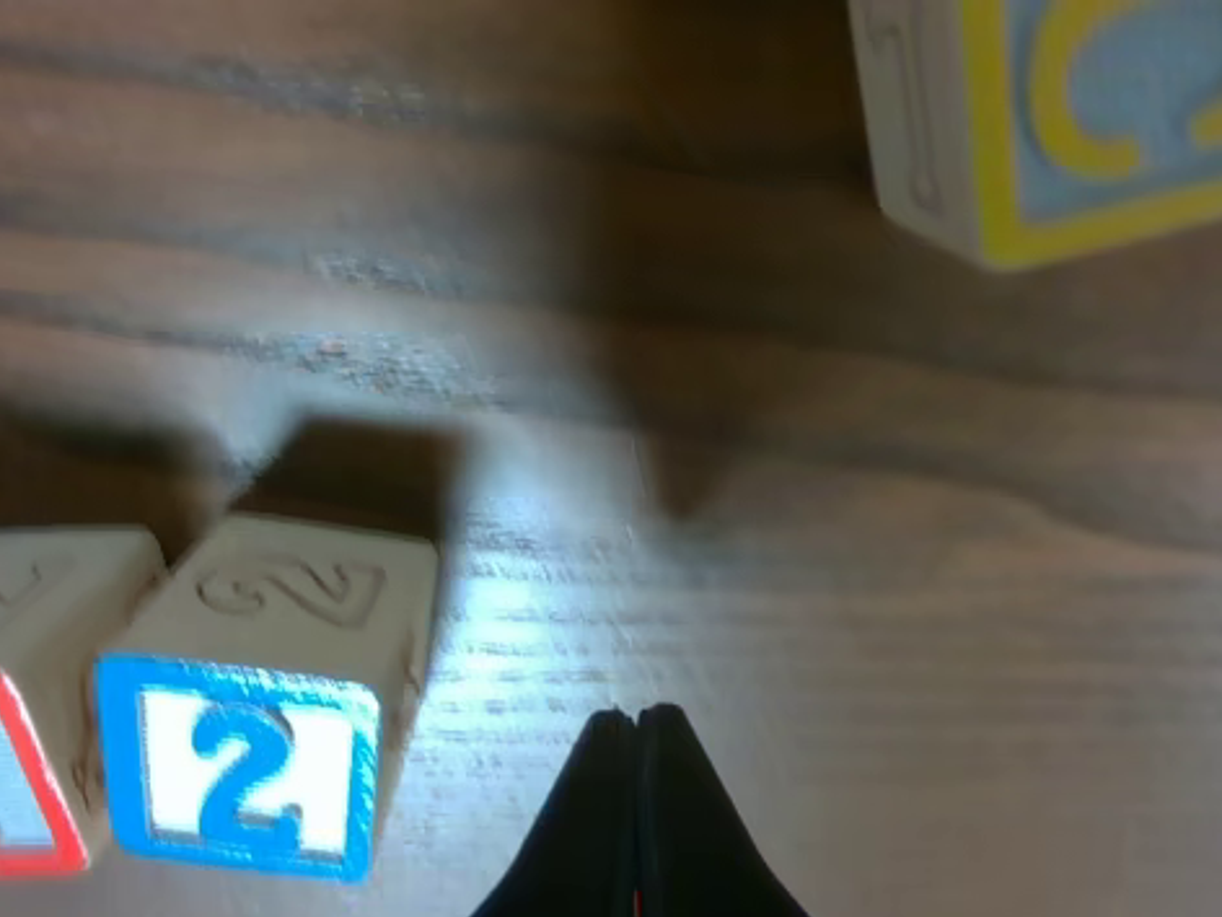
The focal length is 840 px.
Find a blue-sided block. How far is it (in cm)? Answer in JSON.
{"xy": [244, 747], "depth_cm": 8.8}
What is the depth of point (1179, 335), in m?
0.101
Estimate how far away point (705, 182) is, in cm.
9.4
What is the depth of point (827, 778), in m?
0.130
